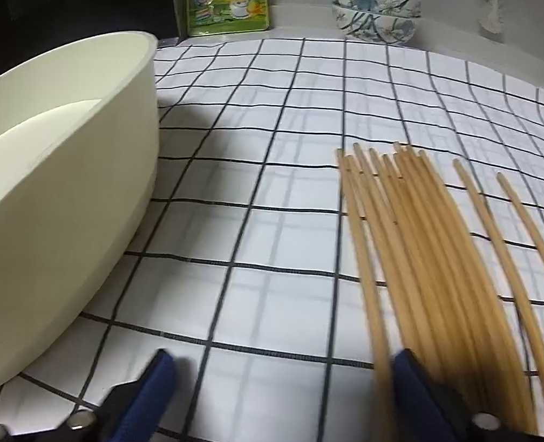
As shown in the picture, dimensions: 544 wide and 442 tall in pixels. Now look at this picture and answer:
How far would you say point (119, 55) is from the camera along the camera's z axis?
205 millimetres

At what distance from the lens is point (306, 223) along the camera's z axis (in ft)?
0.54

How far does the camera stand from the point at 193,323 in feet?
0.42

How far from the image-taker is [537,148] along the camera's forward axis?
0.23 m

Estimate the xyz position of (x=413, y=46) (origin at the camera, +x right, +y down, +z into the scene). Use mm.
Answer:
(211, -279, 428)

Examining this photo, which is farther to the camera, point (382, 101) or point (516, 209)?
point (382, 101)

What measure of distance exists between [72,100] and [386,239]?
28.3 cm

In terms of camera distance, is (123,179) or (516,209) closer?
(123,179)

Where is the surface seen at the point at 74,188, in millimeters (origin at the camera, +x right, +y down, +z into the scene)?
(-65, -13, 96)

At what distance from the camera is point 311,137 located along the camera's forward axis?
0.22 meters

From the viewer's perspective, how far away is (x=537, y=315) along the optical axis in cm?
12.1

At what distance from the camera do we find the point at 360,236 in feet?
0.51

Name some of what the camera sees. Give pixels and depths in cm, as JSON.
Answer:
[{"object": "empty cream tub", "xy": [13, 239], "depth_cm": 7.6}]

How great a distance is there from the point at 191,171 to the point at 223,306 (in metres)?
0.10

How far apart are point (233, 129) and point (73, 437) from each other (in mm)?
213

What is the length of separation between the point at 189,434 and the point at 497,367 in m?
0.12

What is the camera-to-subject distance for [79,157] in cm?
9.3

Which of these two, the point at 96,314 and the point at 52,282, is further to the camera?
the point at 96,314
